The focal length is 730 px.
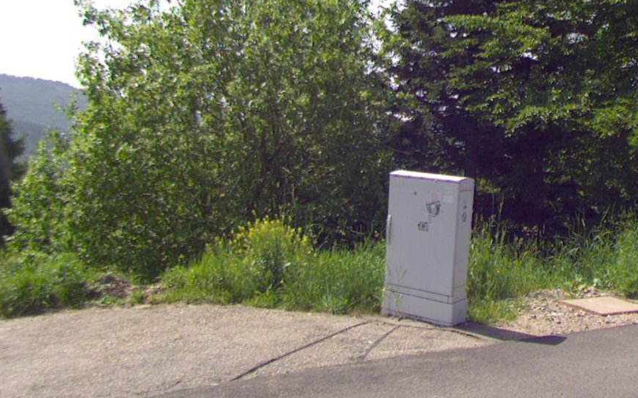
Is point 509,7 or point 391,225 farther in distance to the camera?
point 509,7

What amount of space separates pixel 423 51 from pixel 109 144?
226 inches

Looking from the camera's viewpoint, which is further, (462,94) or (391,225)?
(462,94)

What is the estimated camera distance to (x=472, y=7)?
13267 mm

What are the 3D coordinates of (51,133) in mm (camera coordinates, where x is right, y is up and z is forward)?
(-4254, 1060, 12737)

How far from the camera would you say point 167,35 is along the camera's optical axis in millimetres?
11700

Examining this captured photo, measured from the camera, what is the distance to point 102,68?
13239 mm

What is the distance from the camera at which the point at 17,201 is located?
12.5 meters

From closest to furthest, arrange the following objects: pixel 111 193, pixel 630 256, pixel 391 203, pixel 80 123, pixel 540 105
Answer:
pixel 391 203 → pixel 630 256 → pixel 540 105 → pixel 111 193 → pixel 80 123

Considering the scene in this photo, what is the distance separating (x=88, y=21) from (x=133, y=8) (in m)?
1.73

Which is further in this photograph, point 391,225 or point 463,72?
point 463,72

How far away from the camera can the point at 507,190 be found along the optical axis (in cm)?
1277

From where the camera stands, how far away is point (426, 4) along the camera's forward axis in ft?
46.3

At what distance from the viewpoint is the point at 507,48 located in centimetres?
1189

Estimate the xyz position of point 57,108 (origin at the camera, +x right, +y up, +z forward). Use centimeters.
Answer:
(-466, 161, 1421)

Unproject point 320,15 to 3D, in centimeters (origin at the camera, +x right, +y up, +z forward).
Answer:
(5, 282, 1170)

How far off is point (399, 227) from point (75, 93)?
29.1 ft

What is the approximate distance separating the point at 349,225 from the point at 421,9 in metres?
5.51

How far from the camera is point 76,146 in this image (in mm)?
12578

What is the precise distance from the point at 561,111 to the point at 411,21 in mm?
4203

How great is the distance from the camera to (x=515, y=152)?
14.7m

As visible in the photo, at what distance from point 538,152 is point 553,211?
150cm

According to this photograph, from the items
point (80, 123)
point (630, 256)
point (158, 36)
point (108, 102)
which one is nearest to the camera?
point (630, 256)
